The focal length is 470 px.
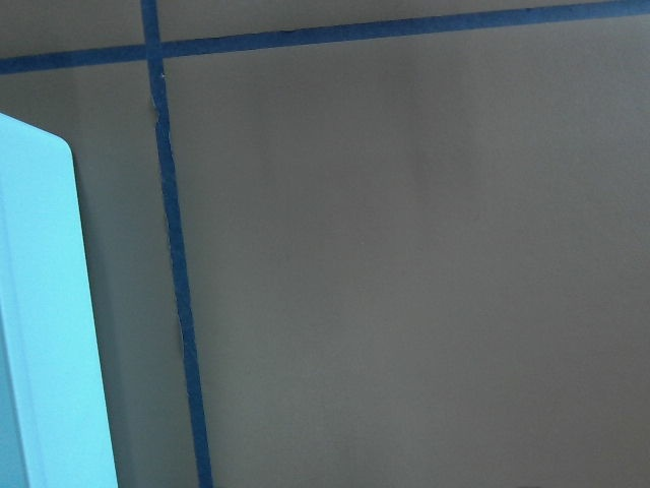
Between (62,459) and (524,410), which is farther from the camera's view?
(524,410)

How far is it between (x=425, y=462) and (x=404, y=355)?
0.265 feet

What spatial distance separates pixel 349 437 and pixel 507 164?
0.222 m

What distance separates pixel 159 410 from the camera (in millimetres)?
333

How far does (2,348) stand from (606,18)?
406 mm

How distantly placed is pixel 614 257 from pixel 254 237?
0.252 m

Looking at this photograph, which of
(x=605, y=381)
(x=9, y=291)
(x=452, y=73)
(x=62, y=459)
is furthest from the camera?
(x=605, y=381)

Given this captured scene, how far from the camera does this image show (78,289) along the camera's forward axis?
30.1 centimetres

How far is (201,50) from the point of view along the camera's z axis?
311mm

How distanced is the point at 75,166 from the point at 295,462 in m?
0.257

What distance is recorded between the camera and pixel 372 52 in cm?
31.3

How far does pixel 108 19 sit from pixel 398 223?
23.6 cm

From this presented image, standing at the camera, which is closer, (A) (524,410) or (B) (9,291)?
(B) (9,291)

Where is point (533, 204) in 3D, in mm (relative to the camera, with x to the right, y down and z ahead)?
(143, -26, 324)

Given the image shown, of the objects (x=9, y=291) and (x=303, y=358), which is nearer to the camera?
(x=9, y=291)

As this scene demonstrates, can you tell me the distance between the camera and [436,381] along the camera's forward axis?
33.4 centimetres

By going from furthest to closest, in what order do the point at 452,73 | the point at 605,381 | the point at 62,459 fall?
the point at 605,381 > the point at 452,73 > the point at 62,459

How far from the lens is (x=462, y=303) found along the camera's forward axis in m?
0.329

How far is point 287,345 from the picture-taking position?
0.330 m

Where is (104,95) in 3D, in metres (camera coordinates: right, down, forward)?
(-0.148, -0.098, 0.313)

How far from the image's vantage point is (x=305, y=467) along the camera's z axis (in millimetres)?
338

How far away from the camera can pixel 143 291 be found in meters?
0.325

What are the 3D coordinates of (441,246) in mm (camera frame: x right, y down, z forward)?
(80, 3, 326)
